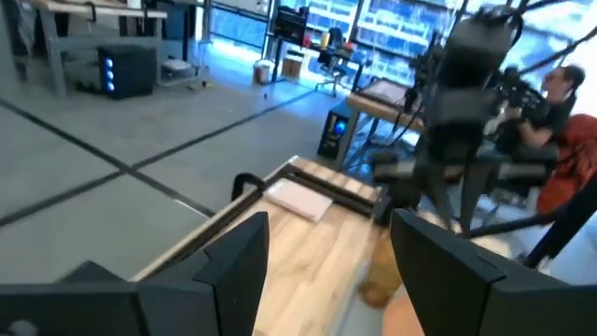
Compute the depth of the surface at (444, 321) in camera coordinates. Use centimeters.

7.3cm

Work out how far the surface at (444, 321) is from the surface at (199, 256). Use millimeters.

61mm

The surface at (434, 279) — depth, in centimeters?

7.7cm

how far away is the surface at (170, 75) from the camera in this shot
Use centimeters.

399.3cm

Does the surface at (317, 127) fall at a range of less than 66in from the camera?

no

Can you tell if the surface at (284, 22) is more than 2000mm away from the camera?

yes

